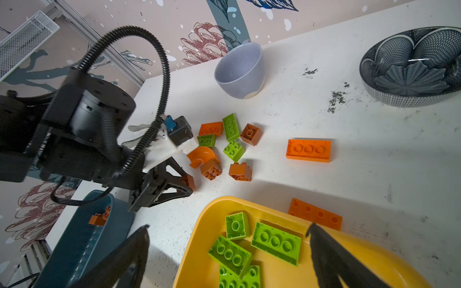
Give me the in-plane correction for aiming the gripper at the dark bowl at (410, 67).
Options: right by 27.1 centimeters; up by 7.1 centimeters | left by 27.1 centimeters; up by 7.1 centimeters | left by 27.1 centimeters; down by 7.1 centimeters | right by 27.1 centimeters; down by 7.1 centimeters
right by 27.1 centimeters; up by 7.1 centimeters
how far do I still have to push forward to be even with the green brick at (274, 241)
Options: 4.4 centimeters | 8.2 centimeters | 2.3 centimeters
8.2 centimeters
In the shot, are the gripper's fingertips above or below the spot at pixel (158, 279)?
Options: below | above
above
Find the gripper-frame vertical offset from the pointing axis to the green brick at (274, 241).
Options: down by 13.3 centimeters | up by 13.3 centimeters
down by 13.3 centimeters
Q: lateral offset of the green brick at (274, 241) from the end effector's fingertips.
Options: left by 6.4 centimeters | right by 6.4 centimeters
right by 6.4 centimeters
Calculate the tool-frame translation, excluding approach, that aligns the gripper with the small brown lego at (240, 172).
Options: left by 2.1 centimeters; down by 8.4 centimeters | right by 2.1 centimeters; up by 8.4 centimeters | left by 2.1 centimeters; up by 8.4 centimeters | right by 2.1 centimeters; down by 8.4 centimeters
right by 2.1 centimeters; down by 8.4 centimeters
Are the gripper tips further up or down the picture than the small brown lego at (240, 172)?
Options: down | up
down
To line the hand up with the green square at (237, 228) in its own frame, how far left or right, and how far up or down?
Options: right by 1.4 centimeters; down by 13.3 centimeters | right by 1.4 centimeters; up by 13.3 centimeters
right by 1.4 centimeters; down by 13.3 centimeters
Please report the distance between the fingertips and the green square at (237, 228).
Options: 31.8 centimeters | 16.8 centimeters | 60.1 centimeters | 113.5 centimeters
16.8 centimeters
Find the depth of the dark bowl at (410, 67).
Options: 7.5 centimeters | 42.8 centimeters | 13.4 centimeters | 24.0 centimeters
24.0 centimeters
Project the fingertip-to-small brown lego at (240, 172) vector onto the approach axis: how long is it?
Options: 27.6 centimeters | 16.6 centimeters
16.6 centimeters
